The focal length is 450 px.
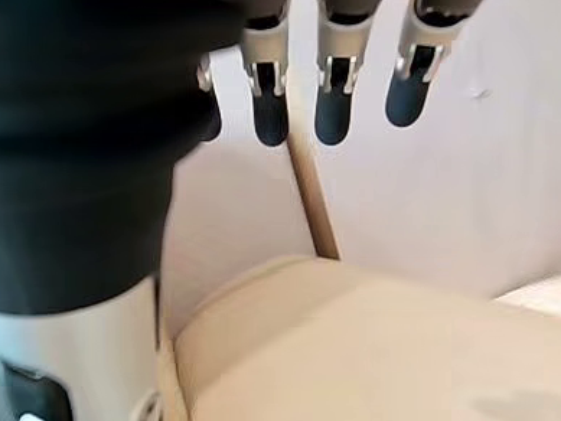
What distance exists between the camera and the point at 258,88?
6.38 inches

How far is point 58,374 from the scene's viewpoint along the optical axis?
59mm

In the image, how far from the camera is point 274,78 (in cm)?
16.3

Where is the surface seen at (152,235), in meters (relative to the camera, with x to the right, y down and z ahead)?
(-0.018, 0.004, 0.061)

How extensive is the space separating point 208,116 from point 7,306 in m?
0.037

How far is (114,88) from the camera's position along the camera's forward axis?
4.8cm

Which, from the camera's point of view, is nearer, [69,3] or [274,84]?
[69,3]

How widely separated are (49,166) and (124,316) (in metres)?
0.024

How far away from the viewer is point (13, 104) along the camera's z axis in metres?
0.043

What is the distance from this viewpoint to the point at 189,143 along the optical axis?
0.063m

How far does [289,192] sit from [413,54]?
571 mm

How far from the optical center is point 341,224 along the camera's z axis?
2.442ft

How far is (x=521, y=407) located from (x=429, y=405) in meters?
0.039

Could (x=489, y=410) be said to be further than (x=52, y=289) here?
Yes

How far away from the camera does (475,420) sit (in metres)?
0.194

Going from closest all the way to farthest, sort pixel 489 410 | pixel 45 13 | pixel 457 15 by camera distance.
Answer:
pixel 45 13 < pixel 457 15 < pixel 489 410

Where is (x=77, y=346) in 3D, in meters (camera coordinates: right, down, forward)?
(-0.027, 0.018, 0.058)

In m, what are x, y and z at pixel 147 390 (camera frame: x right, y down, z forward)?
(-0.022, 0.030, 0.073)

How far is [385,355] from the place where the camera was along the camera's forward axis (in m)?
0.277

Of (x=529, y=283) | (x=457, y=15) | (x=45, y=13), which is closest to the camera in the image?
(x=45, y=13)

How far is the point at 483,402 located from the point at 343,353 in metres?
0.110

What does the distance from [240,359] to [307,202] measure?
0.391 m

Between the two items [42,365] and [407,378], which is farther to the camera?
[407,378]
